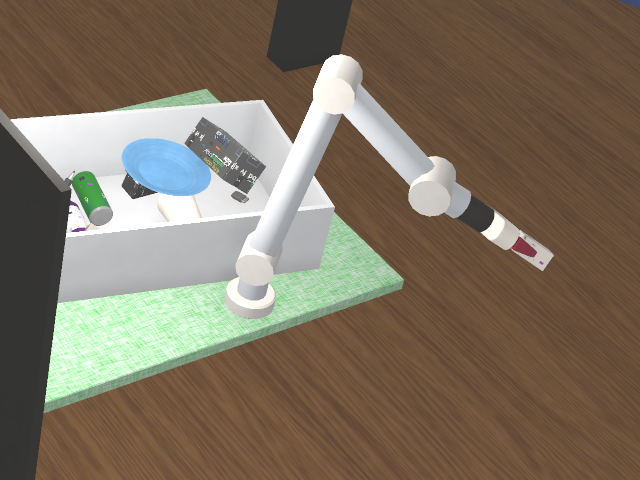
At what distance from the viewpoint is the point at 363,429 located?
4260 millimetres

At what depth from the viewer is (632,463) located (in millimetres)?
4368

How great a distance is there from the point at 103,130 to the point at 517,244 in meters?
0.989

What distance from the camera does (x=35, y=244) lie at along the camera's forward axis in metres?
2.684

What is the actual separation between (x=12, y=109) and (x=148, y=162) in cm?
193.3

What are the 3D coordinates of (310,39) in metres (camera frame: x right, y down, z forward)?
(-0.034, -0.724, 5.604)

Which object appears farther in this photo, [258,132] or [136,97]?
[136,97]

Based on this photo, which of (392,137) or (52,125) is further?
(52,125)

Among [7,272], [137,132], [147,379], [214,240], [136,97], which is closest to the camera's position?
[7,272]

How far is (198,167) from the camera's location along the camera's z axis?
10.946 ft

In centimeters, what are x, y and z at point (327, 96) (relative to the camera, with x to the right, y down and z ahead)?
(1.4, -26.3, 284.6)

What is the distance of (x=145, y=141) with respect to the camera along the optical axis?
10.948 ft

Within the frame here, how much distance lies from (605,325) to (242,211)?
69.73 inches

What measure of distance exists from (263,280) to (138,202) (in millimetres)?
436

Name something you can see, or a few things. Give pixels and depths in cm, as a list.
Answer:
- box (225,155): 325.3 cm
- plate (166,167): 331.7 cm

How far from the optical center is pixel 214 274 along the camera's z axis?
3.237m

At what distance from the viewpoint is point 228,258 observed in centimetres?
322.4

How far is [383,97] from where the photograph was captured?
18.474 ft
